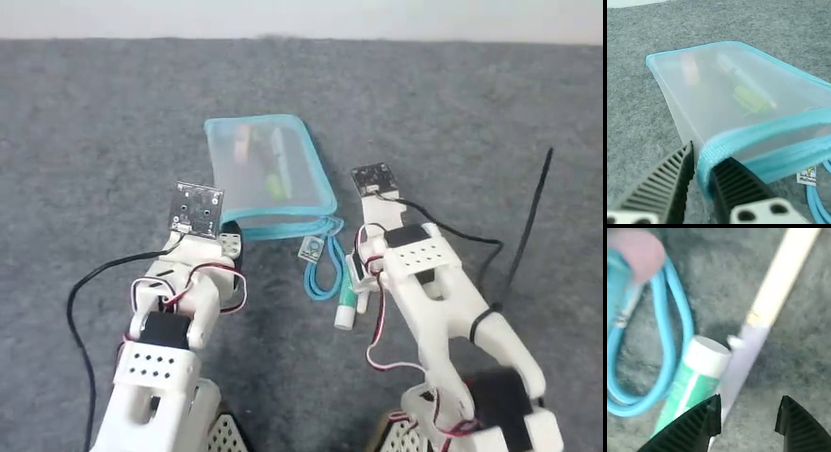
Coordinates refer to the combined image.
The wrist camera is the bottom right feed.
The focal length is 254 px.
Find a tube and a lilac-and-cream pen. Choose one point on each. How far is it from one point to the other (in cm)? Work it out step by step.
Tube: at (688, 384), depth ≈ 12.3 cm
Lilac-and-cream pen: at (744, 355), depth ≈ 13.4 cm
Gap across the image ≈ 3.1 cm
Depth gap = 13.4 - 12.3 = 1.1 cm
Distance = √(gap across the image² + depth gap²) = √(3.1² + 1.1²) = 3.3 cm
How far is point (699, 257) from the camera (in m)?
0.122
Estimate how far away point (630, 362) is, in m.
0.138
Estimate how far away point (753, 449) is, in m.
0.149
